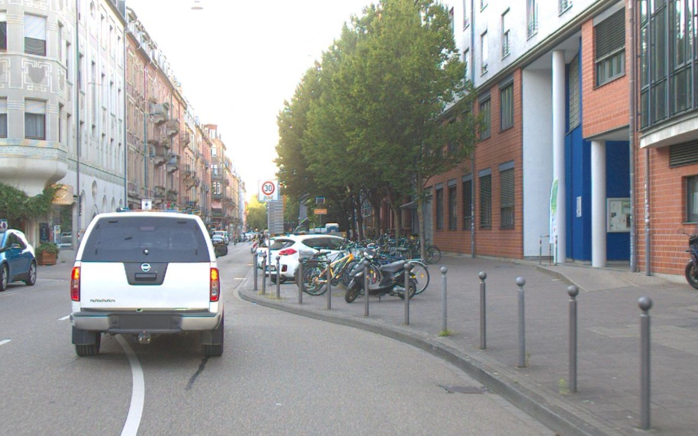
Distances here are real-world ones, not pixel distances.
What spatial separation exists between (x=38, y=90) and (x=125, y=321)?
3222cm

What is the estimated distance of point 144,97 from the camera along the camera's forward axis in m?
72.1

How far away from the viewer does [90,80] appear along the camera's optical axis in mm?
50389

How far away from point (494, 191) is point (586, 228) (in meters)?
9.93

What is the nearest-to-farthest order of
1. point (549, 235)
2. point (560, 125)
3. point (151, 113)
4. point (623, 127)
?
point (623, 127) < point (549, 235) < point (560, 125) < point (151, 113)

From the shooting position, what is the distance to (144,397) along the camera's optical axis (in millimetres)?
8194

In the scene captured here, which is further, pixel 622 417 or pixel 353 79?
pixel 353 79

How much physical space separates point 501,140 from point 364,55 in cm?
668

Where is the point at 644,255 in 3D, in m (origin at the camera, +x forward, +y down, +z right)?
(22.59, 0.91, 7.43)

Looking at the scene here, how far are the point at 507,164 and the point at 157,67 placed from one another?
48222 mm

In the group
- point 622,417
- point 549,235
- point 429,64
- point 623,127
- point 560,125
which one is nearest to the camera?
point 622,417

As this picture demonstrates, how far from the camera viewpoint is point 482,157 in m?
39.7

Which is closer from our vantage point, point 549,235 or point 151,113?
point 549,235

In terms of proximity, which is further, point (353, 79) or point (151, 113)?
point (151, 113)

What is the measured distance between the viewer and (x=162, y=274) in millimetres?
9782

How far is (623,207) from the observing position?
2772 cm

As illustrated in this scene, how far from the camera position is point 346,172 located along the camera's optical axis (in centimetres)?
4168

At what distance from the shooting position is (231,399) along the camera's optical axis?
321 inches

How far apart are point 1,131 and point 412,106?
1894 cm

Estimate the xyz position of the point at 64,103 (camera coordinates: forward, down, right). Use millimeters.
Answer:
(41218, -5183, -13557)

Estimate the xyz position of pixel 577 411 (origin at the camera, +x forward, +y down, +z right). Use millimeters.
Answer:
(7260, 1511, 1862)

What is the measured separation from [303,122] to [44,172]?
71.8 ft

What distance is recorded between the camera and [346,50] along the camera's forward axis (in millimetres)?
40951
